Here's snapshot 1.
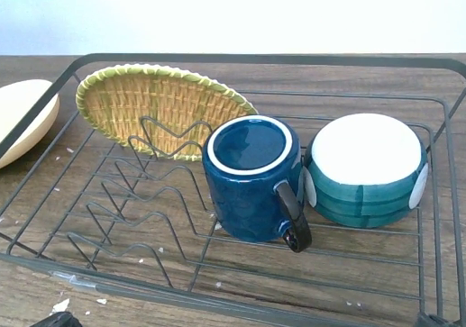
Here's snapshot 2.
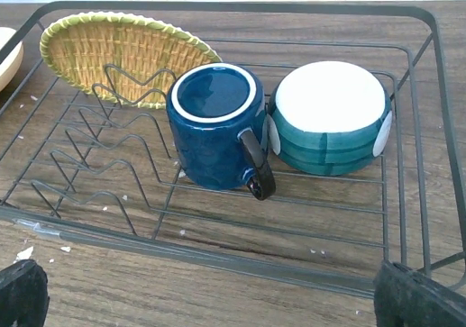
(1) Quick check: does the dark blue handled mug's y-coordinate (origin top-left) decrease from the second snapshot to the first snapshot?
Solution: no
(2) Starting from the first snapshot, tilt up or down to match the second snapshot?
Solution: down
